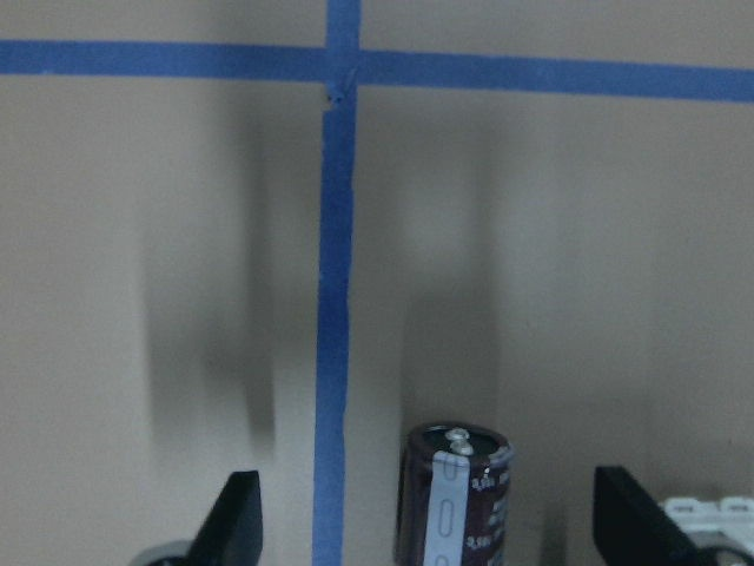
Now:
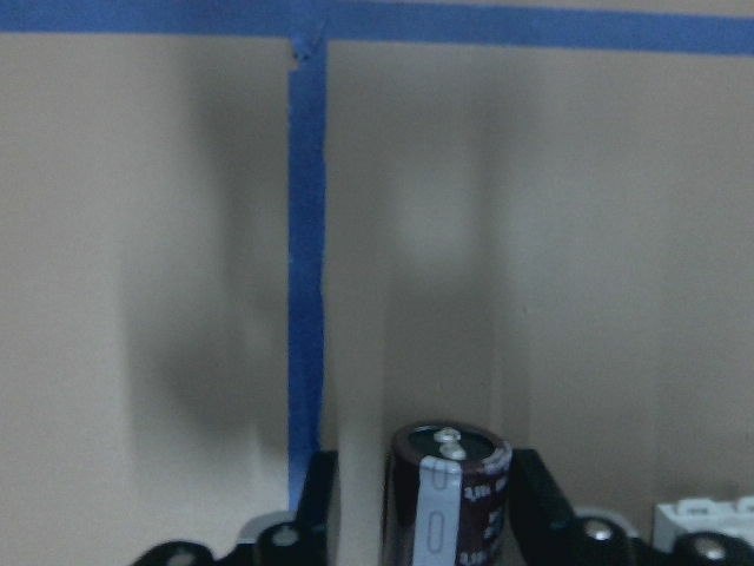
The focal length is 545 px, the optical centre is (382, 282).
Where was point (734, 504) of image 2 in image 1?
[717, 503]
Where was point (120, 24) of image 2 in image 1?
[178, 69]
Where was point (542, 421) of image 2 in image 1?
[543, 424]
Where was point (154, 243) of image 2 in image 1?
[202, 259]
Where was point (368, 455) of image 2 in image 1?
[385, 451]
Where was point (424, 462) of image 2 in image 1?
[436, 456]
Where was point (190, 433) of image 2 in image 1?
[228, 428]
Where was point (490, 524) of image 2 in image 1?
[494, 512]
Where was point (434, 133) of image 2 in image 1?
[449, 166]
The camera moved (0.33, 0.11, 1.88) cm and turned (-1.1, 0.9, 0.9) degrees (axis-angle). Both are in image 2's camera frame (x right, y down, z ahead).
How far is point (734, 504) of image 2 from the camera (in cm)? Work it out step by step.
Same point in image 1: (717, 503)
Lens distortion: small
Corrected for the turn = (717, 503) rotated by (1.1, -0.9, -0.9) degrees = (706, 484)
Parallax in x = 706 − 734 = -28 px
Pixels from centre = 706 − 382 = 324 px
Depth = (focal length × move right − pixels from centre × move ahead) / parallax = (545 × 0.33 − 324 × 1.88) / (-28) = (179.85 − 609.12) / (-28) = -429.27 / (-28) = 15.3 cm
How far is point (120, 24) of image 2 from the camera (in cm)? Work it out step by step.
Same point in image 1: (178, 69)
Lens distortion: small
Corrected for the turn = (178, 69) rotated by (1.1, -0.9, -0.9) degrees = (163, 59)
Parallax in x = 163 − 120 = 43 px
Pixels from centre = 163 − 382 = -219 px
Depth = (focal length × move right − pixels from centre × move ahead) / parallax = (545 × 0.33 − (-219) × 1.88) / 43 = (179.85 − (-411.72)) / 43 = 591.57 / 43 = 13.8 cm
